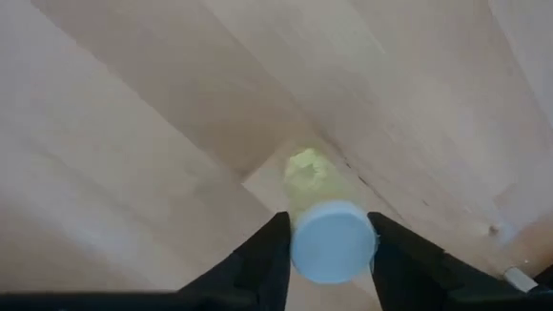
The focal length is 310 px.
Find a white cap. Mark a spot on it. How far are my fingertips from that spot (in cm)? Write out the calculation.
Where the fingertips would meet: at (332, 222), depth ≈ 10.9 cm
White cap: at (334, 246), depth ≈ 8.8 cm
Ahead = object depth − fingertip depth = 8.8 − 10.9 = -2.1 cm
Right of the fingertips ≈ -0.2 cm
Down from the fingertips ≈ 0.3 cm
Straight-line distance = √(ahead² + right² + down²) = √((-2.1)² + (-0.2)² + 0.3²) = 2.1 cm
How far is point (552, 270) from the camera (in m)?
0.20
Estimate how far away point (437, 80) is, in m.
0.15
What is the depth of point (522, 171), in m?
0.17
